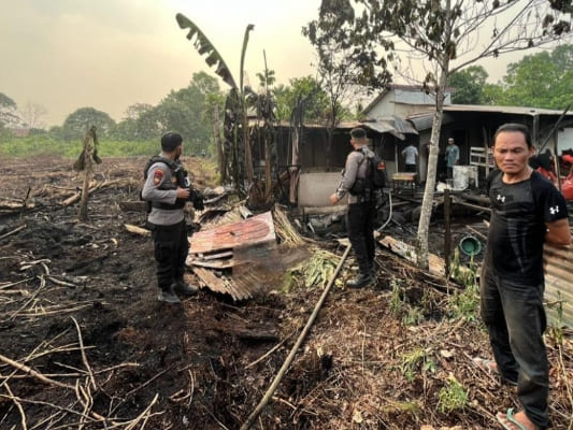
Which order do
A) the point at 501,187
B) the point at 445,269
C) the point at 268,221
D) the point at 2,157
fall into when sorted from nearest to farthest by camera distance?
the point at 501,187 < the point at 445,269 < the point at 268,221 < the point at 2,157

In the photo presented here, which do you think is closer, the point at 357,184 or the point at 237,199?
the point at 357,184

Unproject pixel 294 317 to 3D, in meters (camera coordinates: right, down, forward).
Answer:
(0.10, 1.15, 3.80)

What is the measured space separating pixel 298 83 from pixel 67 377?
53.1 feet

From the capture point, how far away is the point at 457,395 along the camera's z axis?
7.32 feet

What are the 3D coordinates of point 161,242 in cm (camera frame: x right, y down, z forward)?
(-141, 31, 403)

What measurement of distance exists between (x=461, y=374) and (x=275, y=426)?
1445 millimetres

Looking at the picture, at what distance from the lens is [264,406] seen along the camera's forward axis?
7.91 ft

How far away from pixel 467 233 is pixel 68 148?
31487 mm

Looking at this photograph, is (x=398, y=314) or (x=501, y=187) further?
(x=398, y=314)

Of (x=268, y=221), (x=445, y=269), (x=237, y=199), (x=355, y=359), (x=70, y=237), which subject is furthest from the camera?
(x=237, y=199)

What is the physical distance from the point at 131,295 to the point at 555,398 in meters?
4.58

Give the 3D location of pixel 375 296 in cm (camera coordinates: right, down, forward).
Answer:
(106, 96, 393)

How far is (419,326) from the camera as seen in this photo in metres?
3.19

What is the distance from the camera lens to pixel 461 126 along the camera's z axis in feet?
47.7

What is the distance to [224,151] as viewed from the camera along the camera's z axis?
1096 centimetres

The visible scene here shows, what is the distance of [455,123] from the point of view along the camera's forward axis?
14323 millimetres

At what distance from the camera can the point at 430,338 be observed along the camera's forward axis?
2968 millimetres

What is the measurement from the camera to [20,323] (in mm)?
3815

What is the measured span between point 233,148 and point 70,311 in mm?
6520

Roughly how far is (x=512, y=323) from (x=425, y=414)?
0.86 metres

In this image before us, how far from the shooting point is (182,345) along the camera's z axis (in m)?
3.28

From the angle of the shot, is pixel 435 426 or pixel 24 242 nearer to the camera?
pixel 435 426
